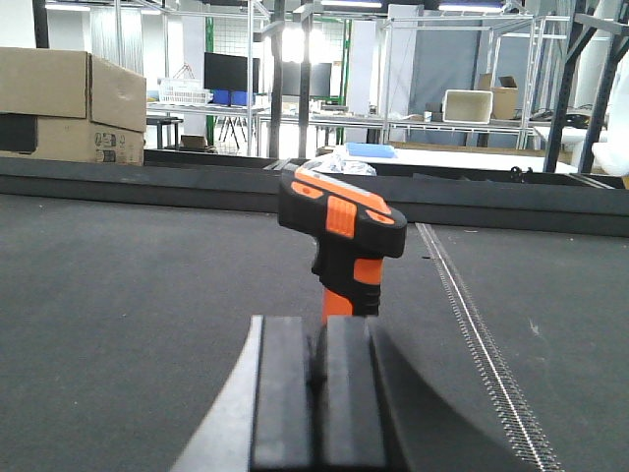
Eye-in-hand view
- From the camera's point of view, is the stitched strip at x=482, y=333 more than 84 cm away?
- No
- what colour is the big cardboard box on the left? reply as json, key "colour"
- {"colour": "brown"}
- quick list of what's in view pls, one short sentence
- A handheld scanner-like device on a dark surface, cardboard boxes, monitors, metal racks and a white bin.
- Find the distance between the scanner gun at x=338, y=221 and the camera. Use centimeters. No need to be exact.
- It's 34 cm away.
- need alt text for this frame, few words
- Handheld device on a dark work surface
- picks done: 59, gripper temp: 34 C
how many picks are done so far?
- 59 picks are done so far.
